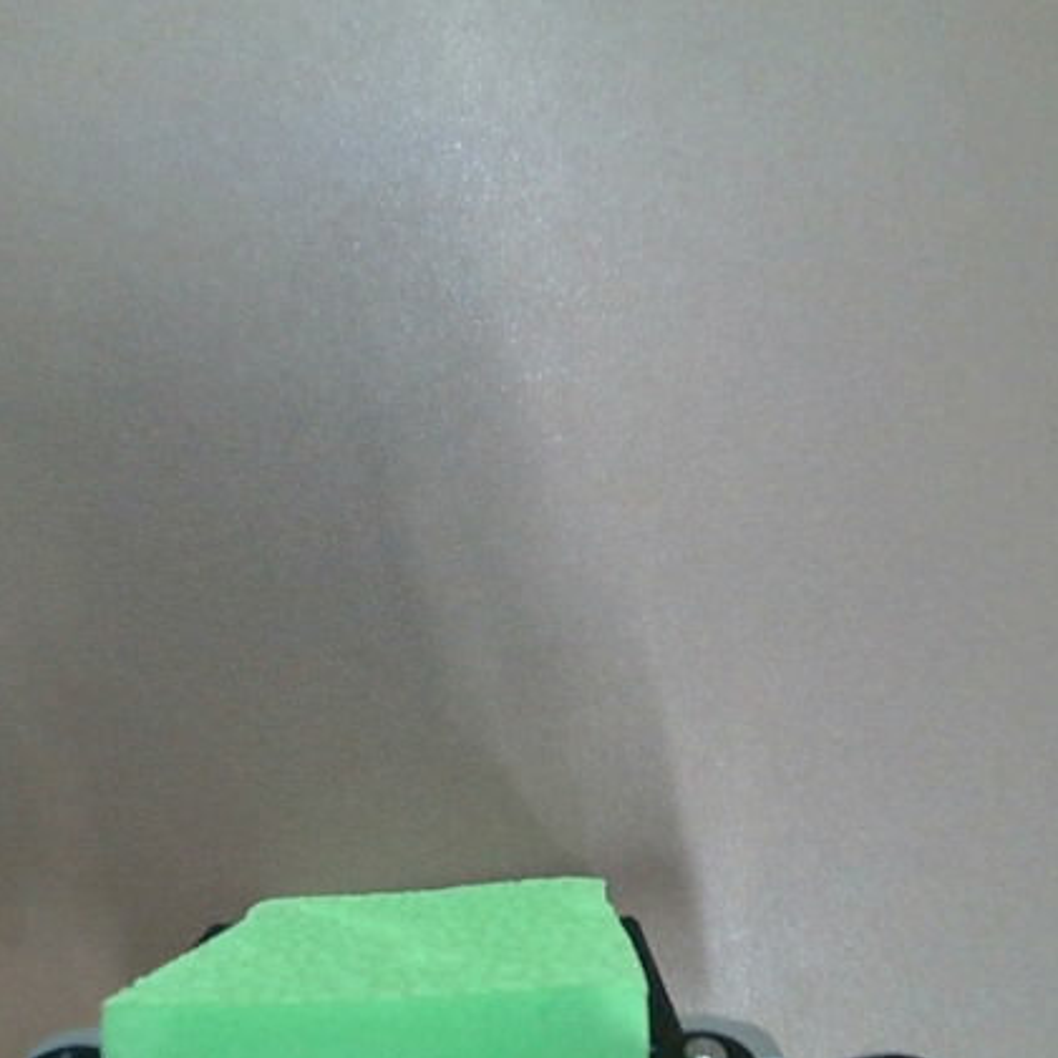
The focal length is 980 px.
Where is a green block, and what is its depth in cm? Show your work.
Pixel: (421, 1046)
Edges: (104, 1044), (646, 1044)
Size in pixels = 646 − 104 = 542 px
Actual size ≈ 5.7 cm
Depth = focal length × actual size ÷ size in pixels = 980 × 5.7 ÷ 542 = 10.3 cm
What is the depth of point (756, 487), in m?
0.18
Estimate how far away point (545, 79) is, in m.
0.19
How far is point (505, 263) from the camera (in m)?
0.18
